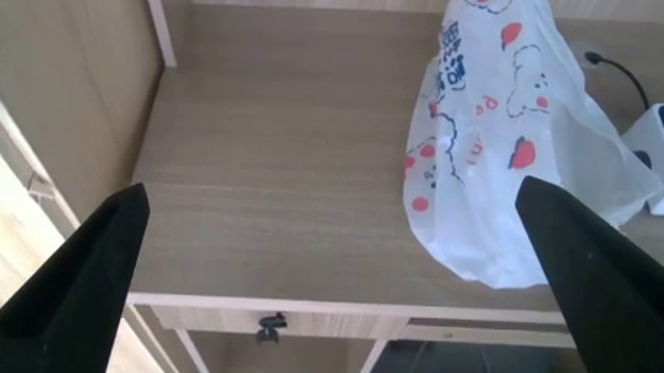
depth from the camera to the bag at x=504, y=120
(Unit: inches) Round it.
That's 18 inches.
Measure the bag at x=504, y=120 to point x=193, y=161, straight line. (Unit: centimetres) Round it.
My estimate is 33 centimetres.
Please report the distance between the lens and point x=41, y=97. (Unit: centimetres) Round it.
It's about 38 centimetres away.
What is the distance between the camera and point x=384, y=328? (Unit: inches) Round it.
22 inches, roughly.
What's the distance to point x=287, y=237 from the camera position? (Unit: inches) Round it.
Somewhere near 20 inches.
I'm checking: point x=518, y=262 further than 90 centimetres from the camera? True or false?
false
